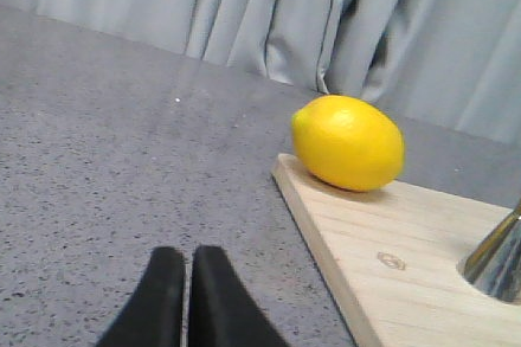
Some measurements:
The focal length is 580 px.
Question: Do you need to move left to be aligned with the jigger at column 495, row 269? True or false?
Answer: false

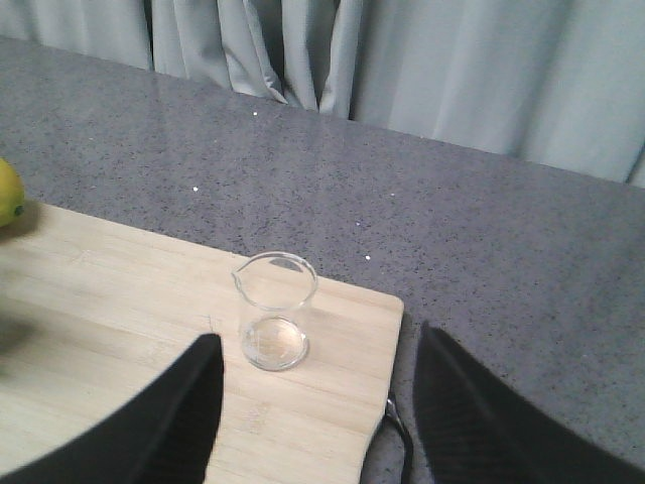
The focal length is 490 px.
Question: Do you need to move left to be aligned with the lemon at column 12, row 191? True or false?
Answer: true

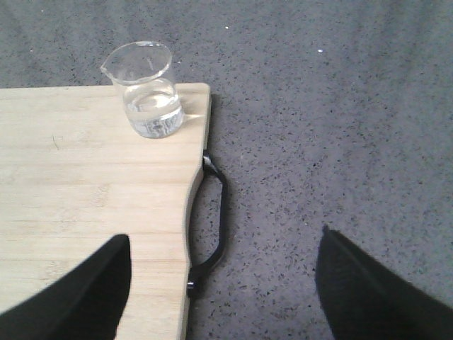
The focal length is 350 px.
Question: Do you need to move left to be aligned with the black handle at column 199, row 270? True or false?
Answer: true

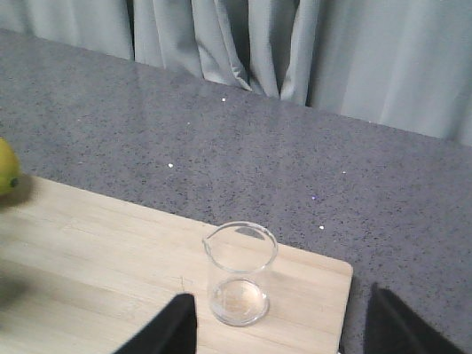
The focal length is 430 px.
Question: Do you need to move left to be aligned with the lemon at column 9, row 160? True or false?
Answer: true

